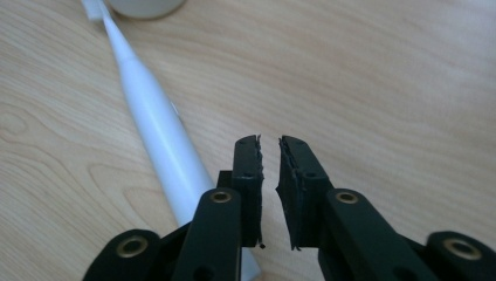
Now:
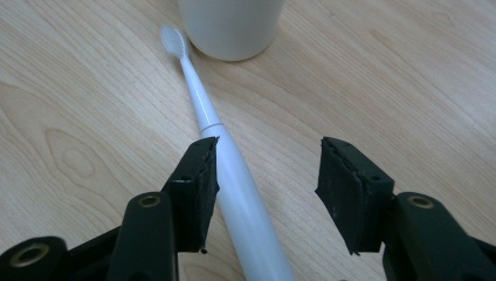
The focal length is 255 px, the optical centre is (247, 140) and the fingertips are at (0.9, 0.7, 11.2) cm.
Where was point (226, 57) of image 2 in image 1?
[145, 14]
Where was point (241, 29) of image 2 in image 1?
out of view
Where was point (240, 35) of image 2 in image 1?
out of view
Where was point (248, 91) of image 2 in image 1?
[171, 38]
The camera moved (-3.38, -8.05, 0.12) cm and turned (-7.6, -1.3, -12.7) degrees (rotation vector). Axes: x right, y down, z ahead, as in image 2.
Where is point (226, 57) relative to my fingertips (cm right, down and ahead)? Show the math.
Match in image 1: (145, 14)
Lens distortion: small
Corrected for the turn = (145, 14) rotated by (7.6, 1.3, 12.7) degrees = (180, -51)
Shift in y = -51 - 57 = -108 px
Pixels from centre = -51 - 140 = -191 px
Depth = (focal length * move down - pixels from centre * move ahead) / shift = (255 * (-8.05) - (-191) * 0.12) / (-108) = (-2052.75 - (-22.92)) / (-108) = -2029.83 / (-108) = 18.8 cm
Right of the camera = (x - centre x) * depth / focal length = (226 - 247) * 18.8 / 255 = -1.5 cm
Down from the camera = (y - centre y) * depth / focal length = (57 - 140) * 18.8 / 255 = -6.1 cm
Offset = (right, down, depth) - fingertips = (-1.5, -6.1, 18.8) - (0.9, 0.7, 11.2) = (-2.4, -6.8, 7.6) cm
Between the fingers? no
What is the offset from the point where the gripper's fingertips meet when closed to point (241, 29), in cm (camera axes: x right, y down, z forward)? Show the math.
Match in image 1: out of view, so can't triangulate
Depth: about 16.0 cm
Right of the camera = (x - centre x) * depth / focal length = (241 - 247) * 16.0 / 255 = -0.4 cm
Down from the camera = (y - centre y) * depth / focal length = (29 - 140) * 16.0 / 255 = -7.0 cm
Offset = (right, down, depth) - fingertips = (-0.4, -7.0, 16.0) - (0.9, 0.7, 11.2) = (-1.3, -7.7, 4.8) cm
Between the fingers? no
